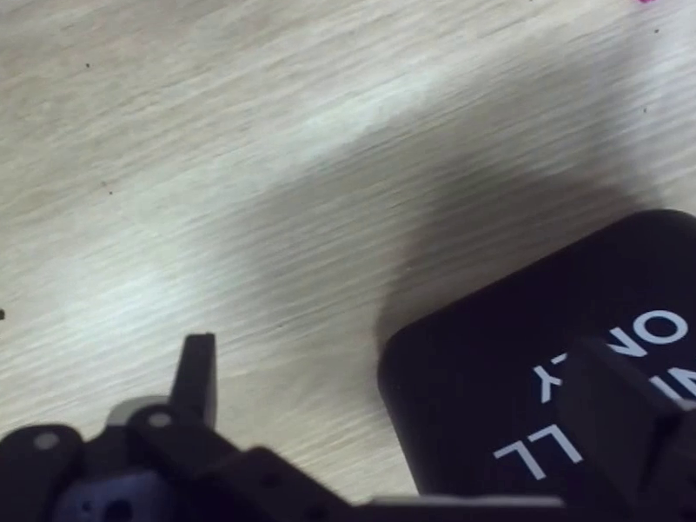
Question: Verify: the spot at (557,150) has smaller depth from the camera than the spot at (444,493). Answer yes or no.
Answer: no

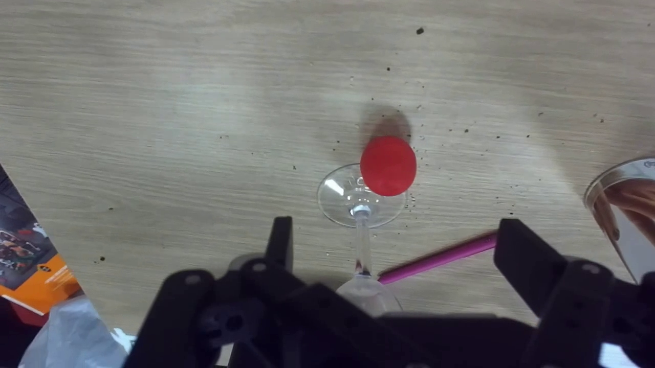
Question: Verify: the spot at (228,198) has smaller depth from the camera than the spot at (64,273). Answer yes or no.
Answer: yes

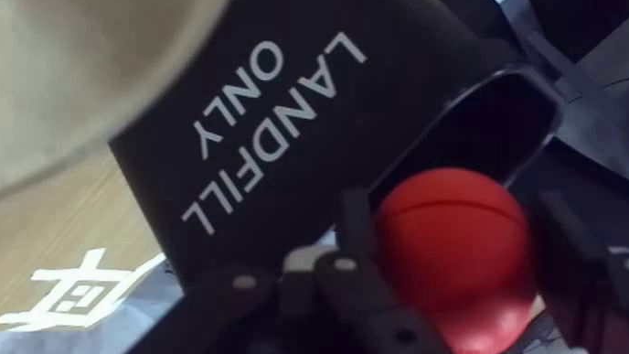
Question: Verify: the spot at (345,279) has smaller depth from the camera than the spot at (260,102). Answer yes or no.
Answer: yes

